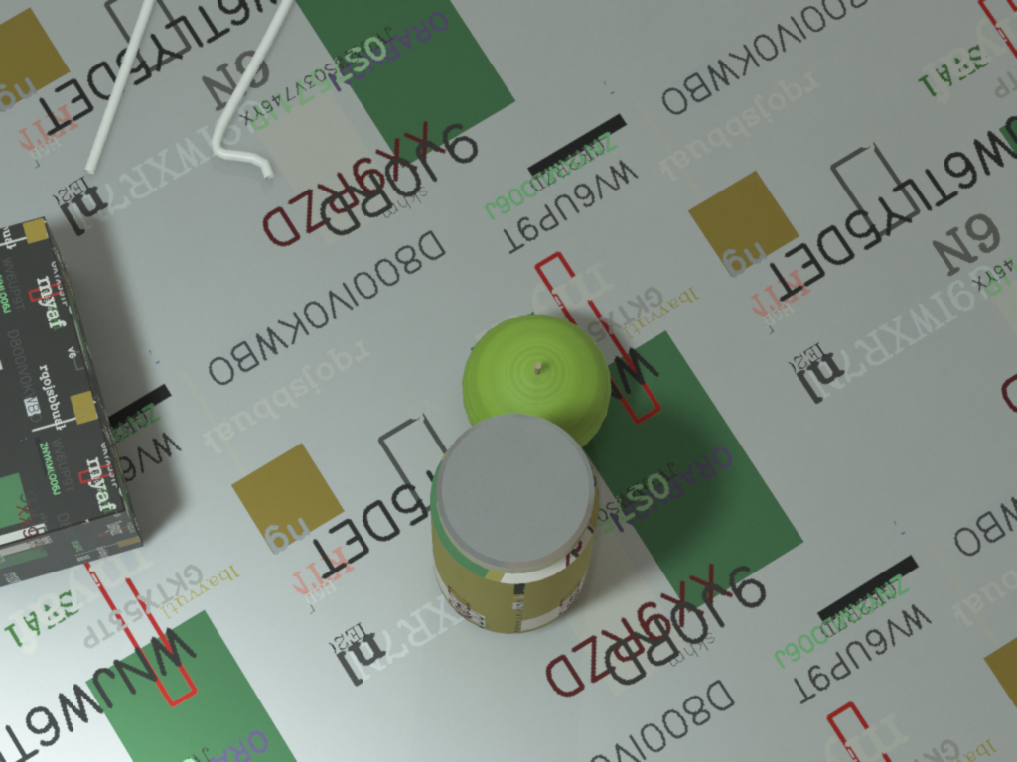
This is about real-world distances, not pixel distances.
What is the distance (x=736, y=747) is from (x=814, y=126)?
26.2 centimetres

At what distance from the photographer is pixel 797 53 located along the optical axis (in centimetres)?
141.9

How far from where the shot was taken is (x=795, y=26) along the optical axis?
1422 millimetres

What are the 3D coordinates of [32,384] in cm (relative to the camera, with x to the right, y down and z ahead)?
(-18.3, 0.1, 130.6)

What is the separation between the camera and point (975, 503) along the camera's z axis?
1375 mm

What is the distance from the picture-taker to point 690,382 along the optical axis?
138.6 cm

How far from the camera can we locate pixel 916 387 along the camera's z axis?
1.386 metres

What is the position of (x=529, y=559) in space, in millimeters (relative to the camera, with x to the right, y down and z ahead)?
(8, 64, 1225)

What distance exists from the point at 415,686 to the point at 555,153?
0.230 metres

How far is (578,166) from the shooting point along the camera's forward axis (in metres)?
1.406

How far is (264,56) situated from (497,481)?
10.59 inches

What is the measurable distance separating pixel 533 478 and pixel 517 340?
4.57 inches

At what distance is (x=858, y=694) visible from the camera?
4.450 ft

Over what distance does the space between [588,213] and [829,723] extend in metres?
0.232

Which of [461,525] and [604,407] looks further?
[604,407]

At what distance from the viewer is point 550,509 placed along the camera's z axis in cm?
122.9

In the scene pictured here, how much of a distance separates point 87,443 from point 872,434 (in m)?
0.320

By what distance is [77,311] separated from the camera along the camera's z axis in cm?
138.2

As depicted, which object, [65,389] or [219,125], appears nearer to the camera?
[65,389]

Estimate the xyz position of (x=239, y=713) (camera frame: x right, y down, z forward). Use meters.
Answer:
(-0.107, 0.133, 1.352)
